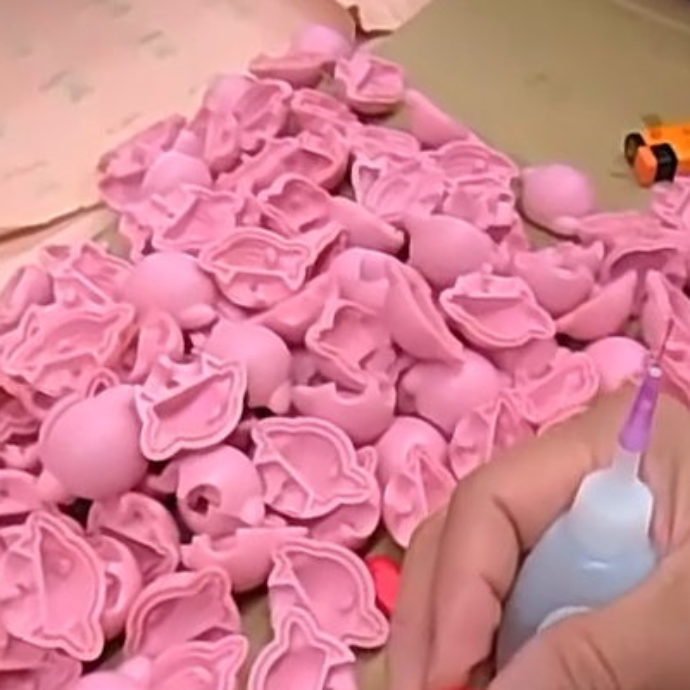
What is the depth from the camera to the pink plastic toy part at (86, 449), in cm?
32.7
